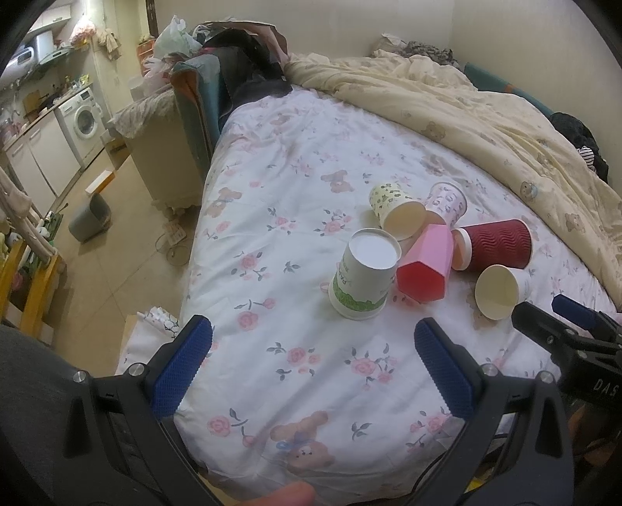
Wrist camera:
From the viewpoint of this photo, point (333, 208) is thirty-seven centimetres away.
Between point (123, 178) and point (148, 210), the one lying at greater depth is point (123, 178).
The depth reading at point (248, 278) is twenty-seven centimetres.
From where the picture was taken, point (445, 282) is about twenty-four centimetres away.
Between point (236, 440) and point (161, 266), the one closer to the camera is point (236, 440).
